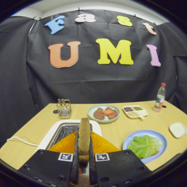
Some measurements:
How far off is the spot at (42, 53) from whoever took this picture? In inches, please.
23.9 in
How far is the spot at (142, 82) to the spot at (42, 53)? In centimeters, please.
105.1 cm
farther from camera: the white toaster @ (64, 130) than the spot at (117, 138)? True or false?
false
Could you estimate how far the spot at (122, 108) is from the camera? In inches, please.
21.9 in
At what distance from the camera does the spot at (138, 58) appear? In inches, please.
27.1 in
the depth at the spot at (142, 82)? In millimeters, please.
758 mm
